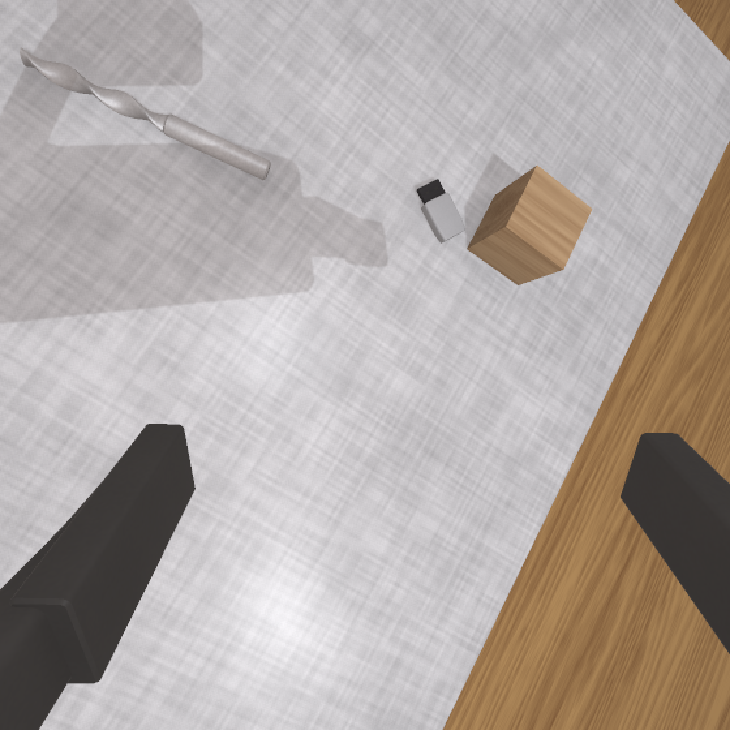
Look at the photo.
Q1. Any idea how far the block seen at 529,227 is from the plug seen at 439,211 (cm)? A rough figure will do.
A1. 5cm

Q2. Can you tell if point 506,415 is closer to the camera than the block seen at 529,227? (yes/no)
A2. no

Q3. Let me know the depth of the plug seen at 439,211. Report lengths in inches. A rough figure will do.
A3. 10in

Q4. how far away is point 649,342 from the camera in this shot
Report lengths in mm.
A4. 1092mm

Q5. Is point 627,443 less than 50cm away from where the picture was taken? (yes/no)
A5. no

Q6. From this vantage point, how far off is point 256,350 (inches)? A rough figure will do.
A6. 9in

